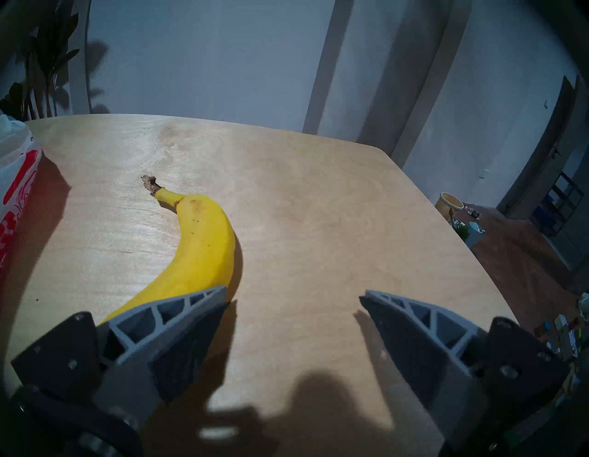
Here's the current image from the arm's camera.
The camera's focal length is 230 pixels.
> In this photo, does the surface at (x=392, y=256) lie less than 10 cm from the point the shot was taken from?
no
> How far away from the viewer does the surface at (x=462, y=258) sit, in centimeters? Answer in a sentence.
The surface at (x=462, y=258) has a depth from the camera of 21 cm.
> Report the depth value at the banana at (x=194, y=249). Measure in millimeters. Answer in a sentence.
The depth of the banana at (x=194, y=249) is 118 mm.
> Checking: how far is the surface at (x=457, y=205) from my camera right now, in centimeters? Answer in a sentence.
The camera sees the surface at (x=457, y=205) at a depth of 158 cm.
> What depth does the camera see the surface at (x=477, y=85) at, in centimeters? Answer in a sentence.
Relative to the camera, the surface at (x=477, y=85) sits at a depth of 119 cm.
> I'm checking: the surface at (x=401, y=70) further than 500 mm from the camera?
yes
